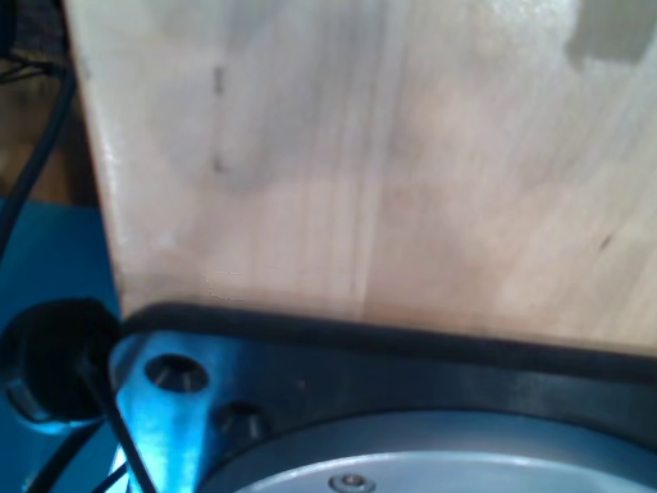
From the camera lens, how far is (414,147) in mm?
109

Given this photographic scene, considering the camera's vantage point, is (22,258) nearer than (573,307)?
No

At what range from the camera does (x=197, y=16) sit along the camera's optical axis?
9.7 cm

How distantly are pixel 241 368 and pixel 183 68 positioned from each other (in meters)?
0.058

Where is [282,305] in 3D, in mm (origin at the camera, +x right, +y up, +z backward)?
(-8, -10, -134)

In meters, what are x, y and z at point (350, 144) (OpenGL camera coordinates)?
(0.003, 0.014, -0.109)

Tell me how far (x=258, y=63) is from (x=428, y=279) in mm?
46

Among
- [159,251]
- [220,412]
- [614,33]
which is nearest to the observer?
[614,33]

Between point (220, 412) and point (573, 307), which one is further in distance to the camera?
point (220, 412)

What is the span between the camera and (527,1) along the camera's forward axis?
9.3 centimetres

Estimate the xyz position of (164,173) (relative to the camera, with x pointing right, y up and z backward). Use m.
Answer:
(-0.024, 0.011, -0.115)

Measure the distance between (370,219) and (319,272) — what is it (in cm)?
1.5

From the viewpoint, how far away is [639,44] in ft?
0.315

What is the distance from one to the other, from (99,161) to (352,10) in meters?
0.045

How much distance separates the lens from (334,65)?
0.101 metres

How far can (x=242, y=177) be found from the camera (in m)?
0.115

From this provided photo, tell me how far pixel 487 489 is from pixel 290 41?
0.088 meters

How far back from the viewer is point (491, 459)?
0.134 meters

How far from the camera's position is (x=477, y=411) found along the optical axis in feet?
0.448

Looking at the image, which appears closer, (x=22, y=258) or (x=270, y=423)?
(x=270, y=423)

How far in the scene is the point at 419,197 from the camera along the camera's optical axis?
0.115 m

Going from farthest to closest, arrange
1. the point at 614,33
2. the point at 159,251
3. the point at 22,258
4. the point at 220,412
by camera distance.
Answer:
1. the point at 22,258
2. the point at 220,412
3. the point at 159,251
4. the point at 614,33
